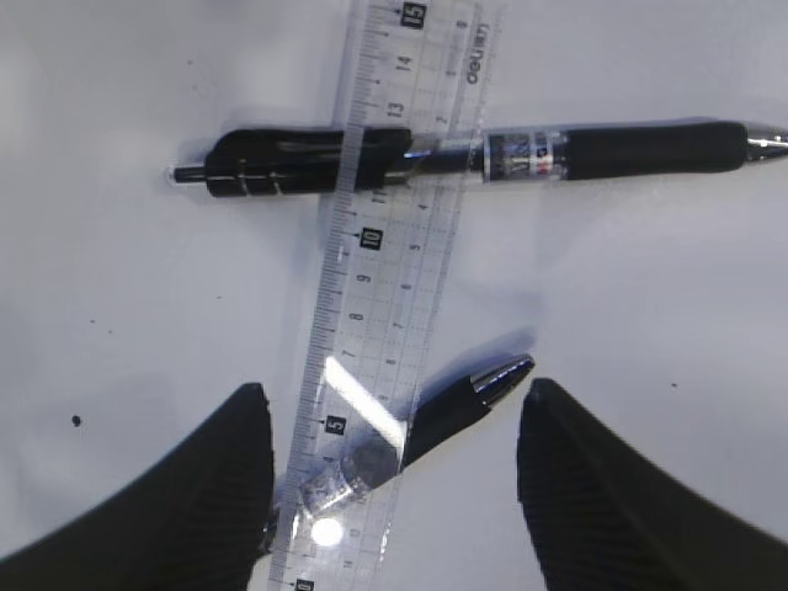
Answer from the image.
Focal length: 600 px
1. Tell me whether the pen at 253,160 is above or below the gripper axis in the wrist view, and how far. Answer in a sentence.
In the eye-in-hand camera, the up/down gap between the gripper's aim and the pen at 253,160 is 38 mm up.
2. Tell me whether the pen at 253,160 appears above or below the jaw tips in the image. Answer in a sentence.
In the image, the pen at 253,160 is above the jaw tips.
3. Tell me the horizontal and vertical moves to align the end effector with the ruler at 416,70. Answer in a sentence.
Before approaching the ruler at 416,70, the arm must first move 7 mm right and 58 mm up.
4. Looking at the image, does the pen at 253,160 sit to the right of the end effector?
No
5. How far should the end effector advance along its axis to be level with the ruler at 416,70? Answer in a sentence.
The remaining forward travel before the fingers are even with the ruler at 416,70 is 44 mm.
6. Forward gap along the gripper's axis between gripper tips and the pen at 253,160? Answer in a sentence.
Measured along the approach axis, the fingertips are short of the pen at 253,160 by 41 mm.
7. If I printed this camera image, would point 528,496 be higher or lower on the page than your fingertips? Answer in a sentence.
In the camera image, point 528,496 appears lower than the fingertips.
